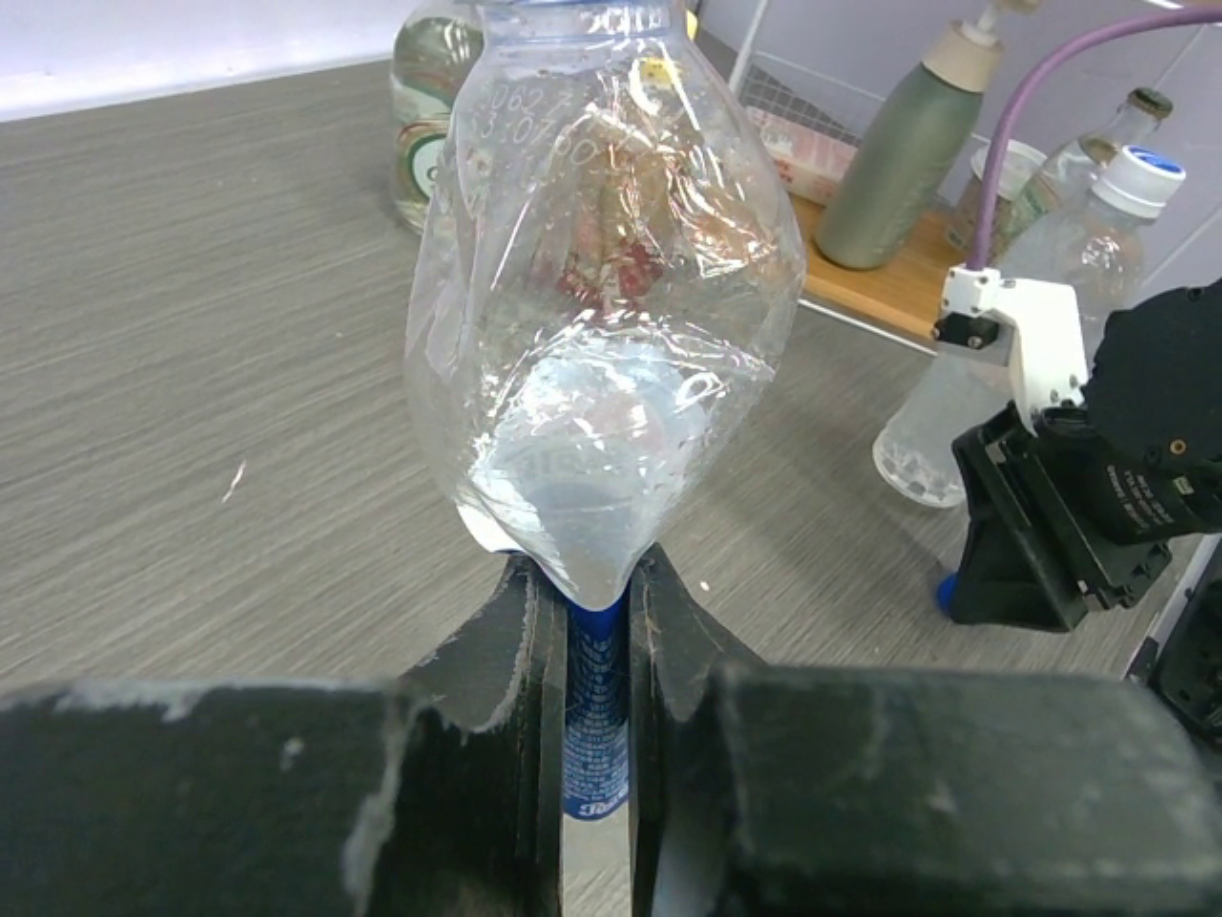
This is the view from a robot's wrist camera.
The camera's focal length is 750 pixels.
Which horizontal direction in the frame leads the bottle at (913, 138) to the white cap at (1138, 180)? Format: JSON
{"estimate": "right"}
I need to know whether the white cap at (1138, 180) is too wide for fingers that open to 0.05 metres. Is it? Format: JSON
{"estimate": false}
to bring the bottle to the white cap at (1138, 180), closer to camera or farther from camera? Format: JSON
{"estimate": "closer"}
